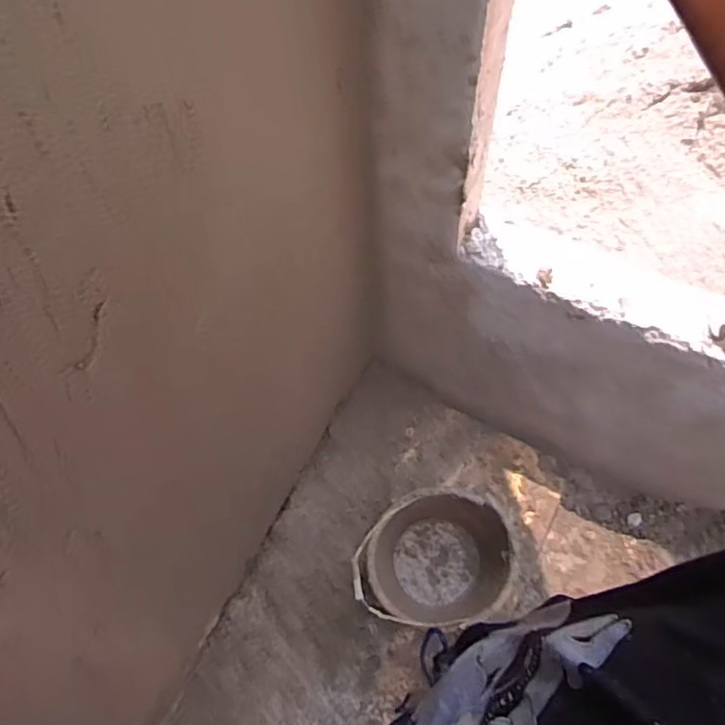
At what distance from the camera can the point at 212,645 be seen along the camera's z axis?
1236mm

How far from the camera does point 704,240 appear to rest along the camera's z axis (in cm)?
122.4

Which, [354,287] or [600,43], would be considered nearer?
[354,287]

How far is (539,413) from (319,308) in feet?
1.77

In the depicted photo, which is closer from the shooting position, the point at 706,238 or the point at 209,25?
the point at 209,25

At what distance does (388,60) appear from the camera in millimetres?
769

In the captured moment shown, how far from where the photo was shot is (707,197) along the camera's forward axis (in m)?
1.25

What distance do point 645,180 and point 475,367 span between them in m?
0.54

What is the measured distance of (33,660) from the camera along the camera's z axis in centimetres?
68.2

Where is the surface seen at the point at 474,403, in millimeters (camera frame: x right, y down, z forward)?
(247, 90, 1379)

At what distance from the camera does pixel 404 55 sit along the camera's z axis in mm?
758

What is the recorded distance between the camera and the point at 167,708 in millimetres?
1187

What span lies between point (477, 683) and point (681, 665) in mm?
190

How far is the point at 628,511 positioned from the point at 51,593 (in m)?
1.16

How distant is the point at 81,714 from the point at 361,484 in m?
0.69

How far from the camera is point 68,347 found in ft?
1.79

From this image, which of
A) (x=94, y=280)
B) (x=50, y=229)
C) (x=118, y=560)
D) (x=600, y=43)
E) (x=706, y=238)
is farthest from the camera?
(x=600, y=43)

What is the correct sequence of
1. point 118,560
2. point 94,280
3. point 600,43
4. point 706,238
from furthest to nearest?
point 600,43 → point 706,238 → point 118,560 → point 94,280

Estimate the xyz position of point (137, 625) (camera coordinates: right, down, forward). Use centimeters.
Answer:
(-32.0, 37.4, 88.9)

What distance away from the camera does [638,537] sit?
4.361 feet

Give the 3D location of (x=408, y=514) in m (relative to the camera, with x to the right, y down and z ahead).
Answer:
(0.099, 0.330, 1.354)

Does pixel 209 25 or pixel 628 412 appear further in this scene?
pixel 628 412

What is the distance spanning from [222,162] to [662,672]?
0.58m
